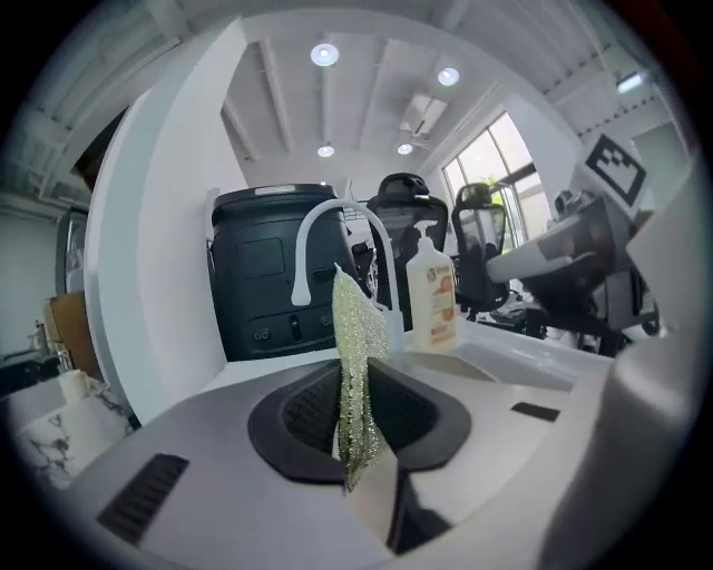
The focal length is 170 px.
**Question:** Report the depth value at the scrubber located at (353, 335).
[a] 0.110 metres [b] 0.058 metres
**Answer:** [a]

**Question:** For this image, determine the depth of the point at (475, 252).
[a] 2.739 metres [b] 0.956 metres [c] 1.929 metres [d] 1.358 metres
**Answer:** [b]

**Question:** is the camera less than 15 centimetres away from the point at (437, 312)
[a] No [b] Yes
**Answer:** [a]

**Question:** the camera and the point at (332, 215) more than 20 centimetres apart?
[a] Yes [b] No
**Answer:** [a]

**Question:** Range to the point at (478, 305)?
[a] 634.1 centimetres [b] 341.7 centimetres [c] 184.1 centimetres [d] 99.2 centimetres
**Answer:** [d]

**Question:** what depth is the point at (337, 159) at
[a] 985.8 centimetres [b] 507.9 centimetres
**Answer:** [b]

